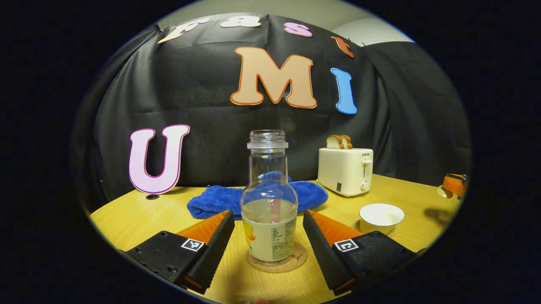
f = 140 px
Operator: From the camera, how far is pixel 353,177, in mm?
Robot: 330 mm, roughly.
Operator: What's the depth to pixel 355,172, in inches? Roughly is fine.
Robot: Pixel 355,172 sits about 13 in away.
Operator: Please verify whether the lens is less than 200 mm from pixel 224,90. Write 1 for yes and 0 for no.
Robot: 0
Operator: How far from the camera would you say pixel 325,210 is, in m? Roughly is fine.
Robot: The depth is 0.28 m.
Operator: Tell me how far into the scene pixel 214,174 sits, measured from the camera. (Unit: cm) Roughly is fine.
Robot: The depth is 47 cm.
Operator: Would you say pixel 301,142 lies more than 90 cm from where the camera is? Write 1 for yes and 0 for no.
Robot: 0
